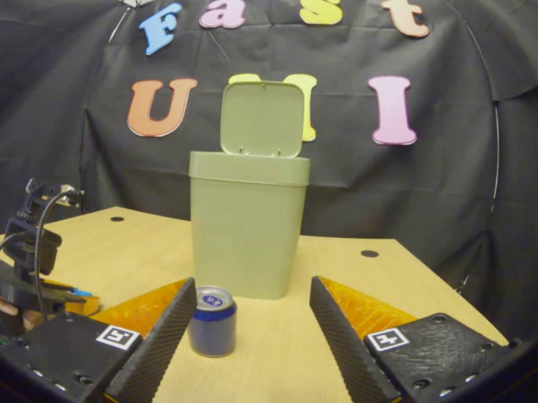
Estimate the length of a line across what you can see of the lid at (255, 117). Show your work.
Physical size ≈ 19.4 cm
Edge pixels: (221, 115), (303, 121)
Apparent size = sqrt((303 - 221)^2 + (121 - 115)^2) = 82 px
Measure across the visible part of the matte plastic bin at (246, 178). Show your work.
Physical size ≈ 18.8 cm
Edge pixels: (190, 183), (305, 194)
Apparent size = sqrt((305 - 190)^2 + (194 - 183)^2) = 116 px
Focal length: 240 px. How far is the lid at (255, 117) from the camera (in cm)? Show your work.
Distance = focal length * physical size / apparent size = 240 * 19.4 / 82 = 56.8 cm
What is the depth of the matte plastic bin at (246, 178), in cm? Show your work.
Distance = focal length * physical size / apparent size = 240 * 18.8 / 116 = 38.9 cm
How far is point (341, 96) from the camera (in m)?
0.799
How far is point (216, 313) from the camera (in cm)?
22.9
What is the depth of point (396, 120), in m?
0.713
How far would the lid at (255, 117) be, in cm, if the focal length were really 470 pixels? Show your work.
Distance = focal length * physical size / apparent size = 470 * 19.4 / 82 = 111.2 cm
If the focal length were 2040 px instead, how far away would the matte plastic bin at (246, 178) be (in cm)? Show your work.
Distance = focal length * physical size / apparent size = 2040 * 18.8 / 116 = 330.6 cm
